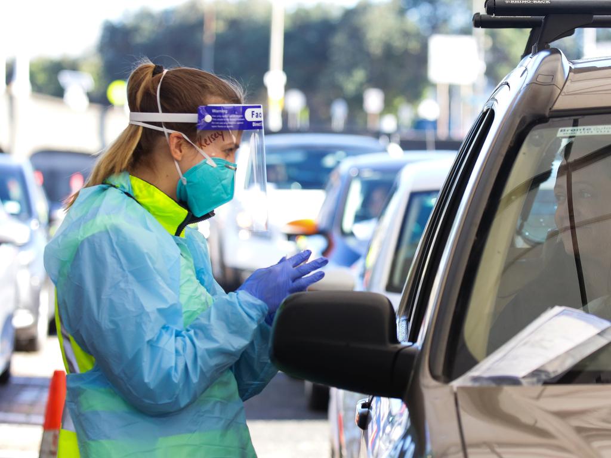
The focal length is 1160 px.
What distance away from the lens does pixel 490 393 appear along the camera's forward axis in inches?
75.8

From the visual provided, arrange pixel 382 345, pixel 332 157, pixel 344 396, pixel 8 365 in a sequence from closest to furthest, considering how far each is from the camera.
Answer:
pixel 382 345
pixel 344 396
pixel 8 365
pixel 332 157

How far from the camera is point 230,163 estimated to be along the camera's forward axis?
304 centimetres

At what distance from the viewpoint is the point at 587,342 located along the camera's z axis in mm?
2041

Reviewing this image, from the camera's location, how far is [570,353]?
2.01 meters

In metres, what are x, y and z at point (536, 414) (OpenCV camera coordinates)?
(0.37, 0.30, 1.86)

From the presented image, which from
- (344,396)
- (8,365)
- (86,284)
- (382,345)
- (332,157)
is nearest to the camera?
(382,345)

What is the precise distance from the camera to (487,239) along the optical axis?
7.23 ft

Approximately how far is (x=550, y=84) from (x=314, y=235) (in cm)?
666

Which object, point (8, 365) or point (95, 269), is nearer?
point (95, 269)

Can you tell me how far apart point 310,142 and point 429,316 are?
41.8 feet

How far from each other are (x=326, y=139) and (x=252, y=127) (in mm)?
12030

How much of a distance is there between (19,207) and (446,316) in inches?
382

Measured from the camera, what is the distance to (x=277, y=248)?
1220cm

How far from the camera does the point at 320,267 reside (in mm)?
2902

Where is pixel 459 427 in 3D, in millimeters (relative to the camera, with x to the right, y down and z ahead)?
(246, 316, 1852)

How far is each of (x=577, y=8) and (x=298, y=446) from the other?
5012 millimetres

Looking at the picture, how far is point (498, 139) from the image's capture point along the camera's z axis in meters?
2.29

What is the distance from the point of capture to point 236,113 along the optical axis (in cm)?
296

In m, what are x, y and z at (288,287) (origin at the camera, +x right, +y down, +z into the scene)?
(-0.04, 0.14, 2.83)

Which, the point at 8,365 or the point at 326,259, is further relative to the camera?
the point at 8,365

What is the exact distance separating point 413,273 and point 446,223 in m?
0.62

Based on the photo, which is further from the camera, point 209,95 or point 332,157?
point 332,157
